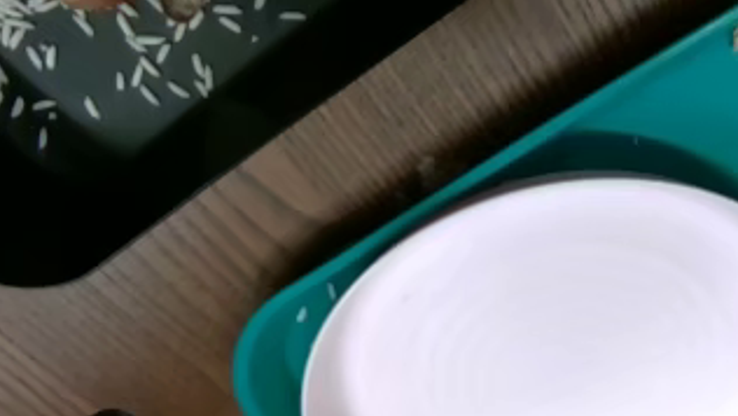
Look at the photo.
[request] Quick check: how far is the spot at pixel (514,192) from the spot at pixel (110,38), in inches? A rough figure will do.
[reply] Around 5 inches.
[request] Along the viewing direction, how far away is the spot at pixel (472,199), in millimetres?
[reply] Around 217 millimetres.
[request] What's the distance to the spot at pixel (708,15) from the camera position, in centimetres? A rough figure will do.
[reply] Around 20 centimetres.
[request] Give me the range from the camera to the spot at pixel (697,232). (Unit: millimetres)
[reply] Around 232 millimetres.
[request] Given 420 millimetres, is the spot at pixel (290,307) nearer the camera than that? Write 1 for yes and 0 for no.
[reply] 1
